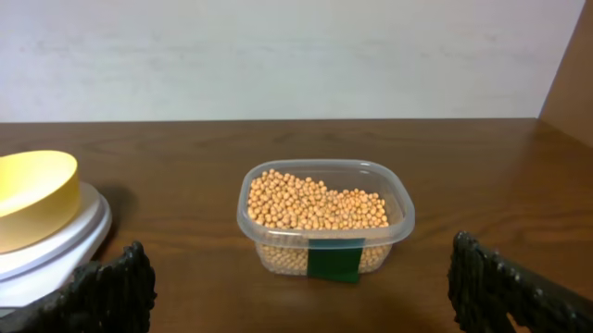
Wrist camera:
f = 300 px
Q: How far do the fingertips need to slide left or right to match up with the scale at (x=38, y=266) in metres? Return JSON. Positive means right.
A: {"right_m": -0.230}
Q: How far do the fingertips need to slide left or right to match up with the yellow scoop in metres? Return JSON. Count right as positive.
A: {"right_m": -0.225}
